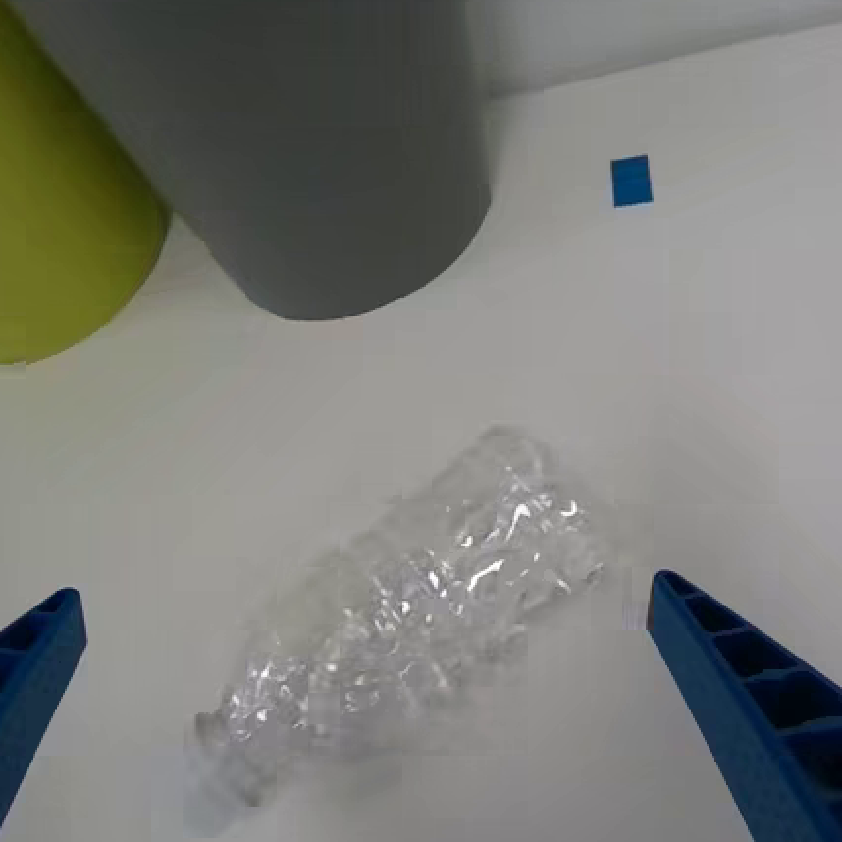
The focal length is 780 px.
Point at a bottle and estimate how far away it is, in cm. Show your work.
Location: (411, 617)
Edges: (198, 782), (569, 489)
Size in pixels = sqrt((569 - 198)**2 + (782 - 489)**2) = 473 px
Actual size ~ 16.6 cm
Depth = focal length * actual size / size in pixels = 780 * 16.6 / 473 = 27.4 cm
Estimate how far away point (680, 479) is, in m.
0.29
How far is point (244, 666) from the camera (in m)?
0.24
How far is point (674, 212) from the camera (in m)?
0.37
